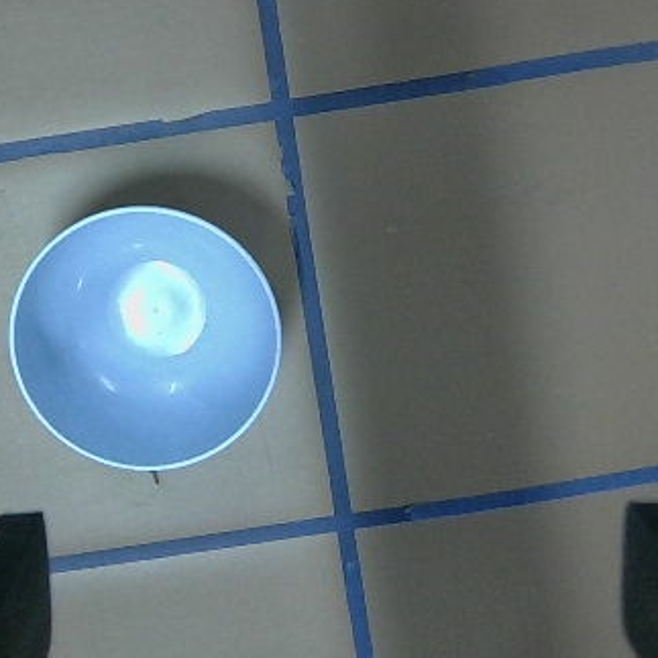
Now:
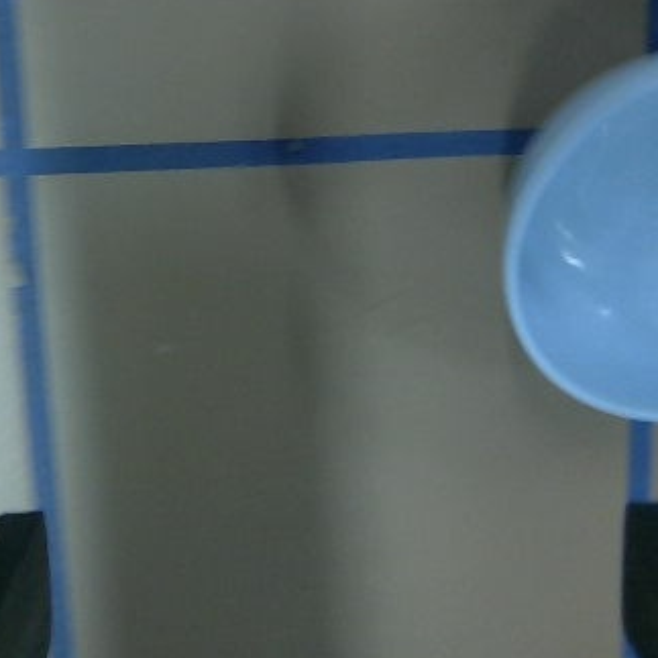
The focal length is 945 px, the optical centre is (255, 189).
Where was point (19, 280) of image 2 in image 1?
[291, 191]
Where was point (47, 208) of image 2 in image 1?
[306, 139]
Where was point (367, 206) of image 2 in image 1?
[527, 113]
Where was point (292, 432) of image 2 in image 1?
[490, 281]
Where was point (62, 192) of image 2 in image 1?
[315, 127]
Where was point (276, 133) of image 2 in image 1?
[451, 69]
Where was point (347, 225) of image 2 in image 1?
[513, 127]
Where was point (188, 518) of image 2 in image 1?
[422, 349]
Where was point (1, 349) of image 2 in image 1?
[283, 239]
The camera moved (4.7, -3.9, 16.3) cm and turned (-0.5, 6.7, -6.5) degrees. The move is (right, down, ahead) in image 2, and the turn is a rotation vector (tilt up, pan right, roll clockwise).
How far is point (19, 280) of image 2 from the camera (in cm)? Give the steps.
In image 1: (291, 191)
Lens distortion: small
Corrected for the turn = (291, 191) rotated by (0.5, -6.7, 6.5) degrees = (181, 181)
Disparity in x = 181 - 19 = 162 px
Pixels from centre = 181 - 255 = -74 px
Depth = (focal length × move right - pixels from centre × move ahead) / disparity = (945 × 4.7 - (-74) × 16.3) / 162 = (4441.5 - (-1206.2)) / 162 = 5647.7 / 162 = 34.9 cm
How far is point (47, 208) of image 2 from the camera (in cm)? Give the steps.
In image 1: (306, 139)
Lens distortion: small
Corrected for the turn = (306, 139) rotated by (0.5, -6.7, 6.5) degrees = (201, 131)
Disparity in x = 201 - 47 = 154 px
Pixels from centre = 201 - 255 = -54 px
Depth = (focal length × move right - pixels from centre × move ahead) / disparity = (945 × 4.7 - (-54) × 16.3) / 154 = (4441.5 - (-880.2)) / 154 = 5321.7 / 154 = 34.6 cm
